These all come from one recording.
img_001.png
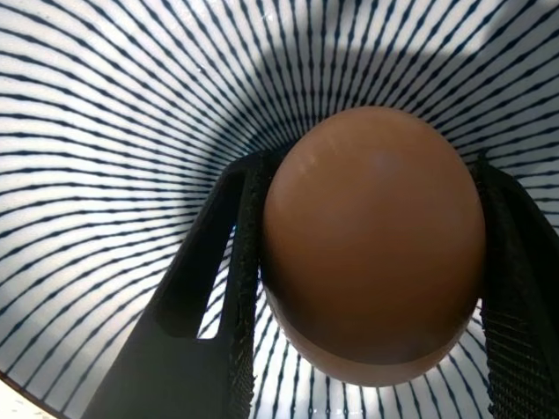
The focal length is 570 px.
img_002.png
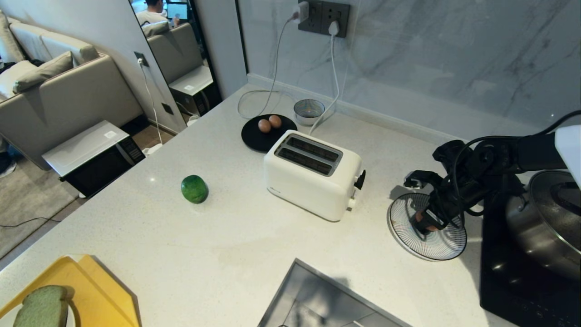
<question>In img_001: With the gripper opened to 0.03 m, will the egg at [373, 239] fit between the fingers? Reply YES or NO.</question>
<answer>NO</answer>
